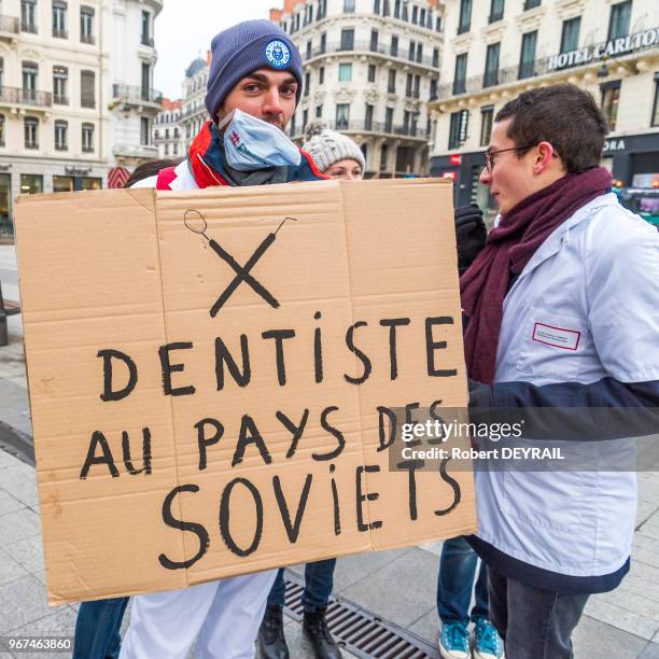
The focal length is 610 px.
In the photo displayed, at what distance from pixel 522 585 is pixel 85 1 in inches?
1461

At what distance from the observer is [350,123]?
42438 mm

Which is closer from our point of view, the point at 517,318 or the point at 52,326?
the point at 52,326

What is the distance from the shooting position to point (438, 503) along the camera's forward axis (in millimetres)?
1449

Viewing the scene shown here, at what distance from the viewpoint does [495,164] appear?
5.50 feet

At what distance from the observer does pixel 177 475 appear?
129 centimetres

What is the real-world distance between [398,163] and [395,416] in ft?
153

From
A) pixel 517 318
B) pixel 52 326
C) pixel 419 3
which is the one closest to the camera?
pixel 52 326

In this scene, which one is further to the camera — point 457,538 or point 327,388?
point 457,538

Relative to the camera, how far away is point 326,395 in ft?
4.46

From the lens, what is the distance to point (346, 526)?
4.57 feet

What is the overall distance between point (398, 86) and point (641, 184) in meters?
26.9

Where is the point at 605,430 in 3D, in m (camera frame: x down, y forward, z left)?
(0.24, 1.44, -0.66)

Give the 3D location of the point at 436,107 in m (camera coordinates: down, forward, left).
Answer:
(-10.95, 29.81, -5.28)

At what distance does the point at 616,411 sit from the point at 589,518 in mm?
297

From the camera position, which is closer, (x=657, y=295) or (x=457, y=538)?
(x=657, y=295)

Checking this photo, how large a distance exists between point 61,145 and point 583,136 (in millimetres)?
35412

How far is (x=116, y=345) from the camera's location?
4.12 feet

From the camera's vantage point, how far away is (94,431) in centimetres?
125

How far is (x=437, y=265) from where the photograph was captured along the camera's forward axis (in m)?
1.43

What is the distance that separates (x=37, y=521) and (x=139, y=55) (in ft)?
116

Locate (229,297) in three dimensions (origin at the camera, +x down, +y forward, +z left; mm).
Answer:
(-69, 1308, 215)

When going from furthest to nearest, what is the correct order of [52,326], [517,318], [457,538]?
[457,538]
[517,318]
[52,326]
